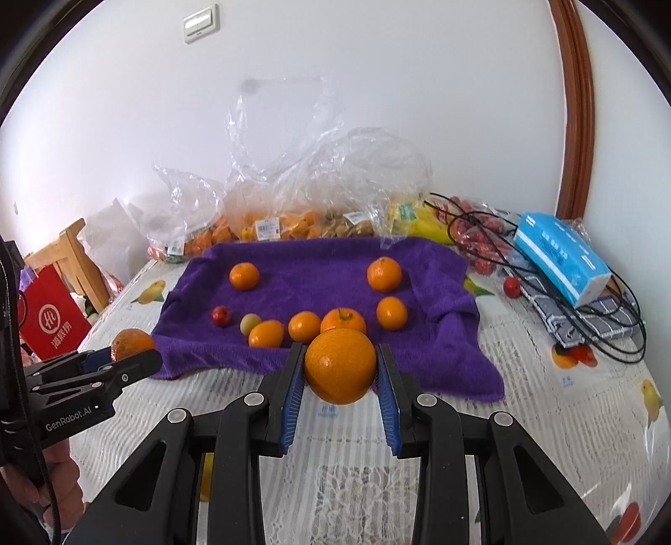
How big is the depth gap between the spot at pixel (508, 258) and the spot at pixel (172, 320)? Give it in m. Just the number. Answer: 0.043
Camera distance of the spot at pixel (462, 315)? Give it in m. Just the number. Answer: 0.232
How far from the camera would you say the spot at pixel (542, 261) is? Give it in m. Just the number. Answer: 0.284
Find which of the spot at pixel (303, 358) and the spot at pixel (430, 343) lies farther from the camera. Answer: spot at pixel (430, 343)
